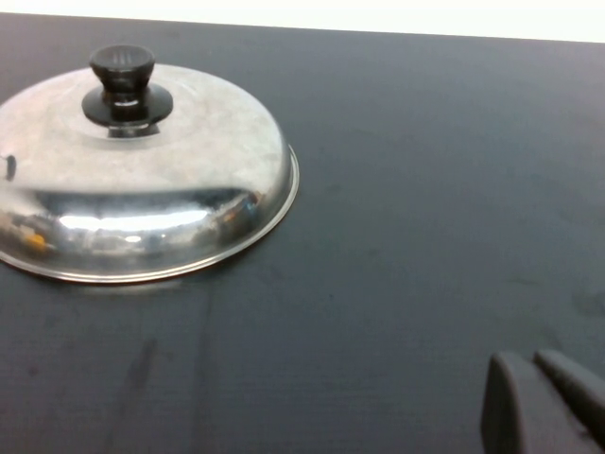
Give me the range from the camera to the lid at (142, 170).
about 28.7 cm
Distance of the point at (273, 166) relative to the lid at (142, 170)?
about 7.4 cm
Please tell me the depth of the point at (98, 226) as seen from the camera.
about 26.9 cm
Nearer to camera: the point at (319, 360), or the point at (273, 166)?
the point at (319, 360)
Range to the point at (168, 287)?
about 28.0 cm
